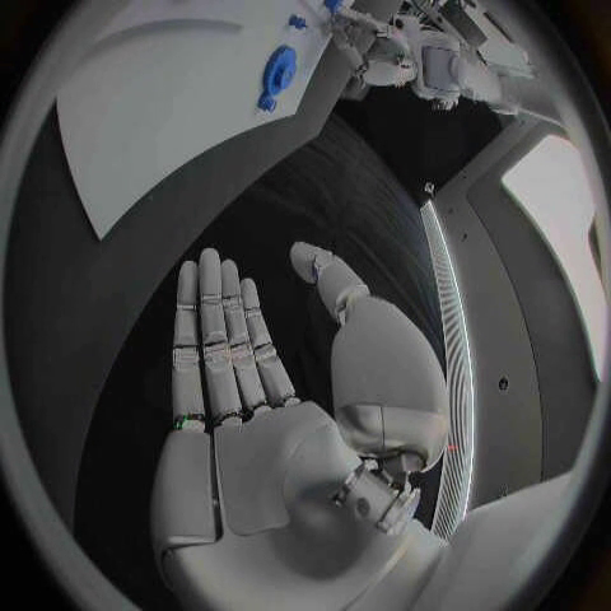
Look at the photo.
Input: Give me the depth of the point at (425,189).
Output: Roughly 89.9 inches
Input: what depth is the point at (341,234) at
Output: Roughly 36.8 inches
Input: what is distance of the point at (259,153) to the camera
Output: Roughly 11.2 inches
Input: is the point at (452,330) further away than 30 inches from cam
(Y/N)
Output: Y
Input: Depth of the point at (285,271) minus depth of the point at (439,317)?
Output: Roughly -26.9 inches
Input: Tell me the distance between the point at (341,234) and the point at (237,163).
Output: Roughly 31.0 inches
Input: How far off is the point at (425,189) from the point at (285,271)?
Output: Roughly 125.2 inches
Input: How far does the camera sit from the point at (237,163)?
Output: Roughly 9.3 inches
